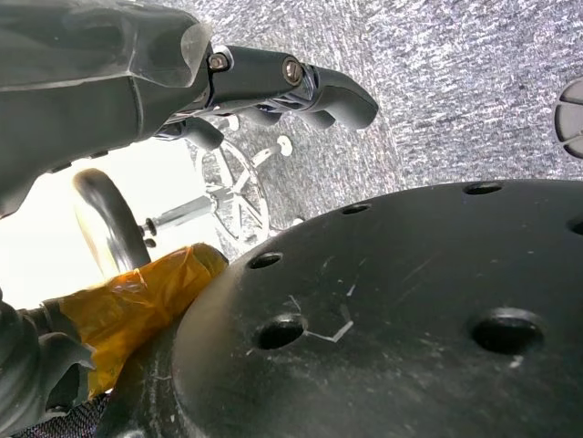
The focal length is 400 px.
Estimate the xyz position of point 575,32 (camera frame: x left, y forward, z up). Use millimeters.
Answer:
(-416, 607, 274)

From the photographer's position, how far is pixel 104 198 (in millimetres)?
945

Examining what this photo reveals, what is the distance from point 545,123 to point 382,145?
0.343m

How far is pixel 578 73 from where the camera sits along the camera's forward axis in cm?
62.1

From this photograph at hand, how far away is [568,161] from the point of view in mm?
678

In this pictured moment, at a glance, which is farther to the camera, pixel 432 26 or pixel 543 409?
pixel 432 26

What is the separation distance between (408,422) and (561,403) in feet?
0.052

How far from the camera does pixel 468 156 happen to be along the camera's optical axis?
0.804m

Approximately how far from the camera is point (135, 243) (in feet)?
3.278

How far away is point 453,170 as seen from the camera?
0.837 m

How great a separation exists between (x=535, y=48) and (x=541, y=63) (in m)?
0.025

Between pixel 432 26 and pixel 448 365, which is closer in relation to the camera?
pixel 448 365

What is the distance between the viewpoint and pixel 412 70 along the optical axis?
82.8 centimetres

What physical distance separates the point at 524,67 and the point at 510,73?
23 millimetres

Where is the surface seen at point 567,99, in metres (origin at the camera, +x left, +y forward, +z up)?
(-0.416, 0.623, 0.181)

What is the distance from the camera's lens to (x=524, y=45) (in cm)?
66.1

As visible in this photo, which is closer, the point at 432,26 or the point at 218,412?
the point at 218,412

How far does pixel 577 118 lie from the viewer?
629 millimetres

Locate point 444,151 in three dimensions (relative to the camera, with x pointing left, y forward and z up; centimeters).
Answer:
(-31.5, 83.6, 14.0)

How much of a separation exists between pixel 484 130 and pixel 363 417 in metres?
0.816
